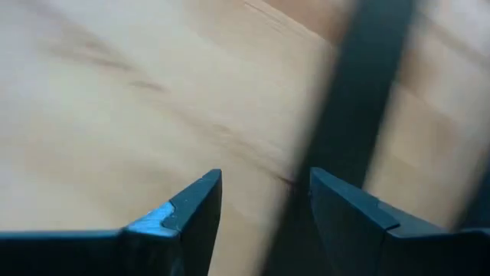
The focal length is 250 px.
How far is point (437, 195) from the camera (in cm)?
17.2
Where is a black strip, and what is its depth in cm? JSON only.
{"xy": [341, 149], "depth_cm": 17.2}
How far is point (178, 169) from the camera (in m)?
0.17
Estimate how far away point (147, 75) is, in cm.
16.9
